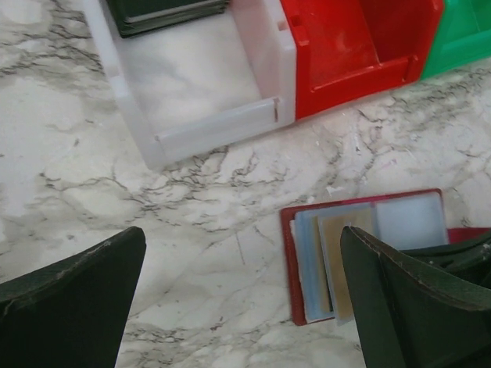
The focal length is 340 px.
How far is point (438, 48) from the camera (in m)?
0.272
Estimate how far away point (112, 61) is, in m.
0.200
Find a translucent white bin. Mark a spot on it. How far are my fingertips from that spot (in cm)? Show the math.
Where the fingertips would meet: pixel (243, 234), depth ~ 14.9 cm
Translucent white bin: pixel (200, 74), depth ~ 28.6 cm
Ahead = object depth - fingertip depth = 28.6 - 14.9 = 13.7 cm
Right of the fingertips ~ -4.3 cm
Down from the fingertips ~ -11.8 cm
Total distance = sqrt(ahead**2 + right**2 + down**2) = sqrt(13.7**2 + (-4.3)**2 + (-11.8)**2) = 18.6 cm
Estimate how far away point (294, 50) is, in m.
0.223
